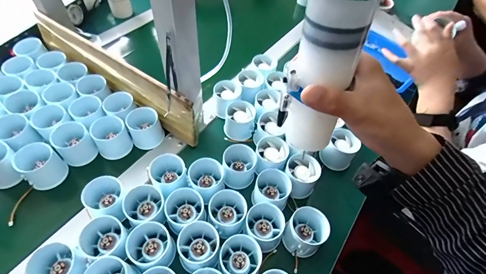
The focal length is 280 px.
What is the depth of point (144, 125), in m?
0.450
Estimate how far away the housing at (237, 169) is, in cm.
43.7
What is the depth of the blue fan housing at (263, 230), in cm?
38.0
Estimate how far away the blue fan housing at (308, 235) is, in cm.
38.0
